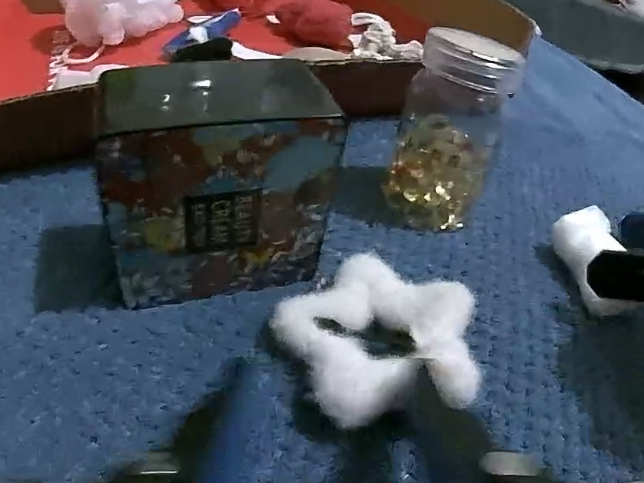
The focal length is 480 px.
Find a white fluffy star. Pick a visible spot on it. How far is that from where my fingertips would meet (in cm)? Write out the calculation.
Where the fingertips would meet: pixel (326, 375), depth ≈ 13.1 cm
White fluffy star: pixel (360, 387), depth ≈ 12.0 cm
Forward = object depth - fingertip depth = 12.0 - 13.1 = -1.1 cm
Right of the fingertips ≈ 0.9 cm
Down from the fingertips ≈ 0.1 cm
Straight-line distance = √(forward² + right² + down²) = √((-1.1)² + 0.9² + 0.1²) = 1.4 cm
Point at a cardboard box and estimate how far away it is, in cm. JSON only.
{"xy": [218, 161], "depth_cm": 11.9}
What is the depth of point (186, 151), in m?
0.113
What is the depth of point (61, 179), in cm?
18.0
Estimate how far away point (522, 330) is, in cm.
16.2
